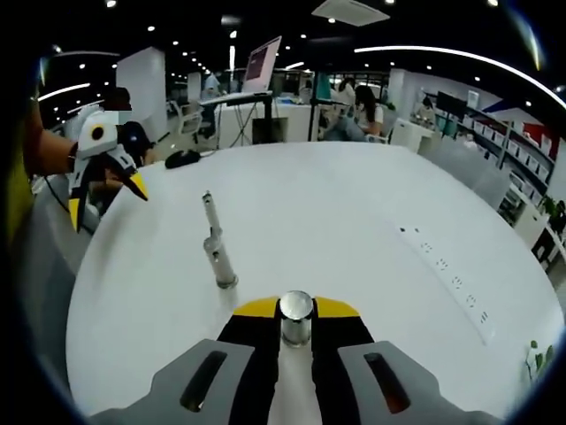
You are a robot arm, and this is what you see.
Judge whether the spot at pixel column 200, row 206 lies more than 70 cm away from the camera.
No
Of the spot at pixel column 312, row 118 and the spot at pixel column 217, row 187, which is a longer way from the camera?
My answer is the spot at pixel column 312, row 118.
Which has the larger distance to the camera, the spot at pixel column 386, row 72 or the spot at pixel column 248, row 173?
The spot at pixel column 386, row 72 lies farther out.
What's the range from the camera to the spot at pixel column 187, row 129 (cm)?
Somewhere near 221.4 cm.
